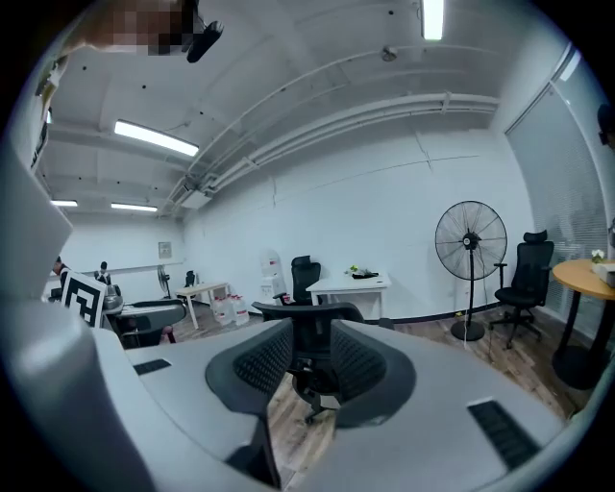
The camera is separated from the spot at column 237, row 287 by 11.1ft.
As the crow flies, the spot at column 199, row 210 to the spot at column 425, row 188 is 19.5ft.
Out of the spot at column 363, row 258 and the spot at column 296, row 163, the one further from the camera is the spot at column 296, row 163.
